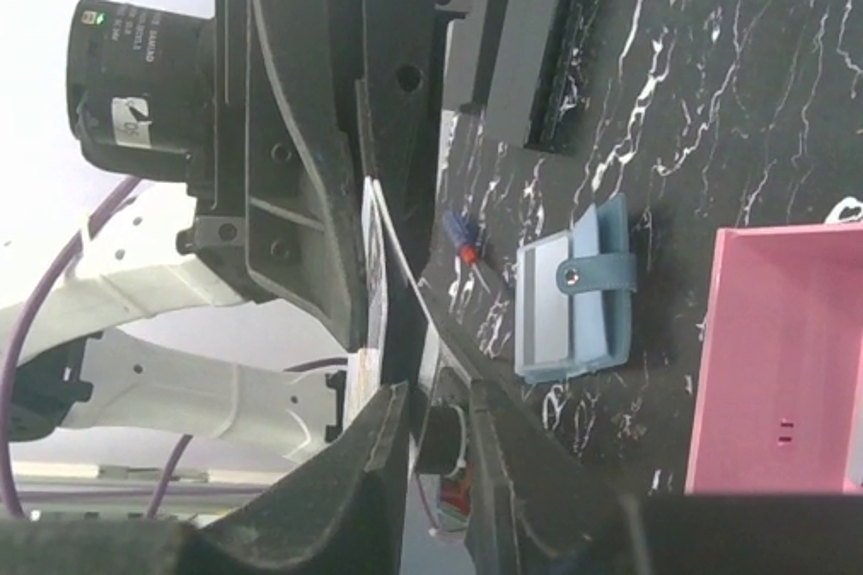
Forward distance along the tool axis, fingertips to the wallet?
[a] 8.4 inches
[b] 12.0 inches
[c] 6.0 inches
[d] 16.9 inches
a
In the left-right direction, how far is the wallet from the fingers?
[a] left 3.4 inches
[b] right 3.4 inches
b
